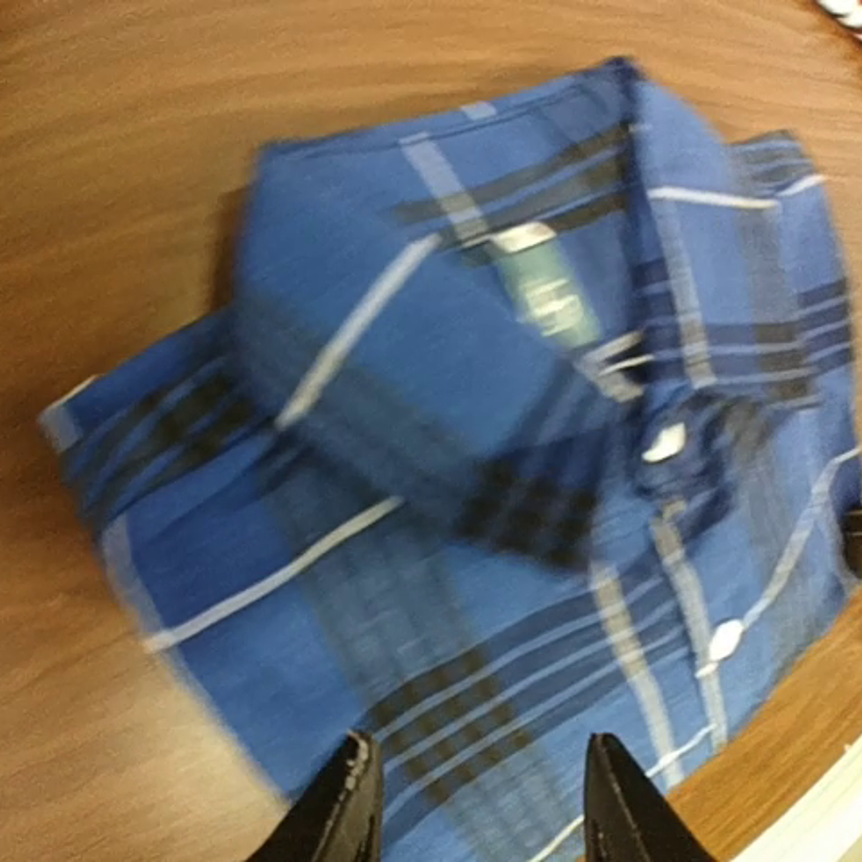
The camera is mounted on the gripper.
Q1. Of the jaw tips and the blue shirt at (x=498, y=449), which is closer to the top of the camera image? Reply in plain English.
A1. The blue shirt at (x=498, y=449) is closer to the top edge than the jaw tips.

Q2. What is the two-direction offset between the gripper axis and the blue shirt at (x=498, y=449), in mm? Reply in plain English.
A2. The in-plane displacement from the gripper axis to the blue shirt at (x=498, y=449) amounts to 3 millimeters to the right and 28 millimeters up.

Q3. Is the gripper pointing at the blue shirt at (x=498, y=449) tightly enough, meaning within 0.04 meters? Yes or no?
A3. Yes.

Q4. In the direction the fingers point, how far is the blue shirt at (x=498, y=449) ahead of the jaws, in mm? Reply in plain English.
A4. The remaining forward travel before the fingers are even with the blue shirt at (x=498, y=449) is 67 millimeters.

